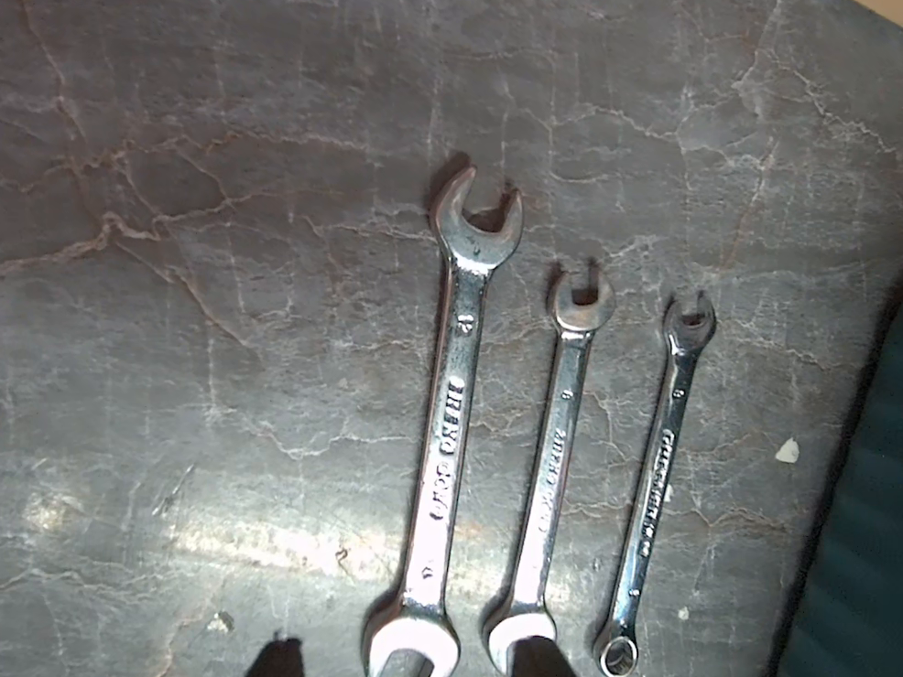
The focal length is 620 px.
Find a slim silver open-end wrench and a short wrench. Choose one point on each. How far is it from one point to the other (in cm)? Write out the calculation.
Slim silver open-end wrench: pixel (410, 626), depth ~ 19.1 cm
Short wrench: pixel (520, 617), depth ~ 19.7 cm
Difference in the image plane ~ 3.5 cm
Depth difference = 19.7 - 19.1 = 0.6 cm
Total distance = sqrt(difference in the image plane**2 + depth difference**2) = sqrt(3.5**2 + 0.6**2) = 3.6 cm
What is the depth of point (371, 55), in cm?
16.7
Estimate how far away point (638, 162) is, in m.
0.187
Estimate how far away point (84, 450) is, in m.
0.166
